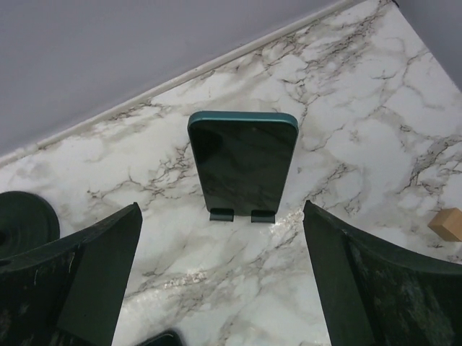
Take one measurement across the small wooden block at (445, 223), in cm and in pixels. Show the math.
True size ≈ 3.3 cm
Edge pixels: (445, 209), (445, 240)
Size in the image = 240 - 209 = 31 px
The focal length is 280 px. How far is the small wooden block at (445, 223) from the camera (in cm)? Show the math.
Depth = focal length × true size / size in the image = 280 × 3.3 / 31 = 29.8 cm
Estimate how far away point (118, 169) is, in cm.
34.5
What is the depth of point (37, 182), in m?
0.347
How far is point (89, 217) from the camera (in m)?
0.333
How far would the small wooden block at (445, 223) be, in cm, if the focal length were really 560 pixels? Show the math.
Depth = focal length × true size / size in the image = 560 × 3.3 / 31 = 59.6 cm
